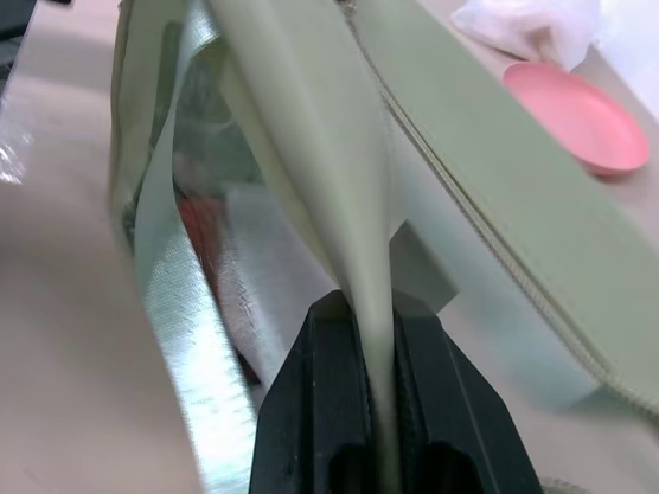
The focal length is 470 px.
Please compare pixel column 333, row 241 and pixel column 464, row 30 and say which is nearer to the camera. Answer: pixel column 333, row 241
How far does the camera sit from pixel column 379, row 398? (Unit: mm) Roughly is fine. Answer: 68 mm
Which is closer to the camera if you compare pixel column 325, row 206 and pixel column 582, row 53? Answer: pixel column 325, row 206
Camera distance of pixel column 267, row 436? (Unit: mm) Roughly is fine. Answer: 61 mm
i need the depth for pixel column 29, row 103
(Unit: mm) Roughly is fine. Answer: 341 mm
